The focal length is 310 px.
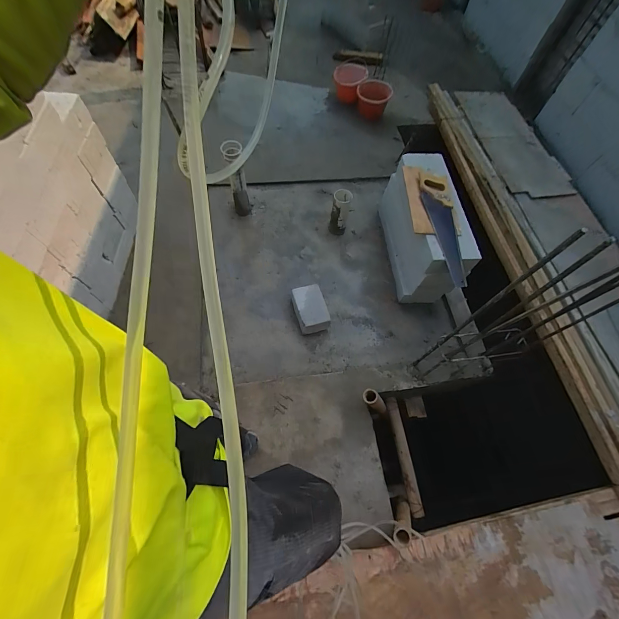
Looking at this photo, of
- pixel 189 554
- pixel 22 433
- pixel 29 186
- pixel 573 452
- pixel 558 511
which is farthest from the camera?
pixel 573 452

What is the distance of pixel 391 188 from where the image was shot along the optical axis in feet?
5.263

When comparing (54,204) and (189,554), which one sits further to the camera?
(54,204)

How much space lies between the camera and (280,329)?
1499 mm

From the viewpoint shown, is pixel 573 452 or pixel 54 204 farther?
pixel 573 452

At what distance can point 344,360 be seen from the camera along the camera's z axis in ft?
4.699

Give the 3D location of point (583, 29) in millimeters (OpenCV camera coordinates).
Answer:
(1635, -1665, 1851)

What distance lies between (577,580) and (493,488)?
0.572 meters

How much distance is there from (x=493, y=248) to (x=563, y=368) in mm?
775

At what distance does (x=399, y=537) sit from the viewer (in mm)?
1015

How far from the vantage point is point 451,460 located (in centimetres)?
175.5

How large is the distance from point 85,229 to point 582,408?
2.246m

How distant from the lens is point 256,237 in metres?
1.769

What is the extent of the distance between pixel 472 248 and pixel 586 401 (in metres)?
0.860

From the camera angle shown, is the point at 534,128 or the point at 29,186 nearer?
the point at 29,186

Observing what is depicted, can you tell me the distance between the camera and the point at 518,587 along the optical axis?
1023 mm

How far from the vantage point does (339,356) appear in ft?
4.711

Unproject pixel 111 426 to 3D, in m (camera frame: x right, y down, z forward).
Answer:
(-0.175, 0.104, 0.275)

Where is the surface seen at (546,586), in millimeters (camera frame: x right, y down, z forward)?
(794, 929, 1041)

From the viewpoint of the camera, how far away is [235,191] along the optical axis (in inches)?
67.12

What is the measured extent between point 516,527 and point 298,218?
1.606m

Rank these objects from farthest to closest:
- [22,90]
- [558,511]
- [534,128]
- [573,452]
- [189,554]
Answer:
[534,128]
[573,452]
[558,511]
[189,554]
[22,90]

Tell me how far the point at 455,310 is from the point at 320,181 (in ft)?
3.632
